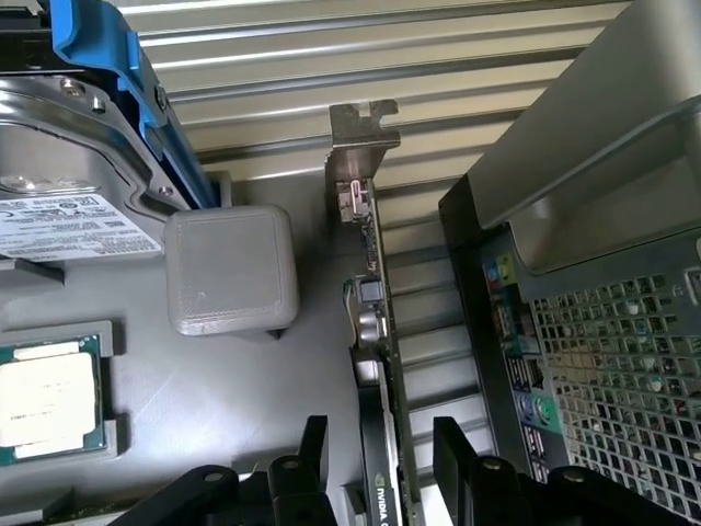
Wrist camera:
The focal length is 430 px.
Question: Compared with 0.5 inches, is the rounded grey block @ (230, 269) narrower?
[a] Yes
[b] No
Answer: b

Question: right or left: where does the grey fixture plate @ (252, 406) have to go to get to the gpu?
[a] left
[b] right
Answer: b

Question: Imagine the robot picked up the hard drive and placed it at the processor chip. Would it have moved the object closer to the camera or farther from the camera?
[a] closer
[b] farther
Answer: b

Question: Does the rounded grey block @ (230, 269) need to move down or up in the image so that it reaches the grey fixture plate @ (252, 406)?
[a] down
[b] up
Answer: a

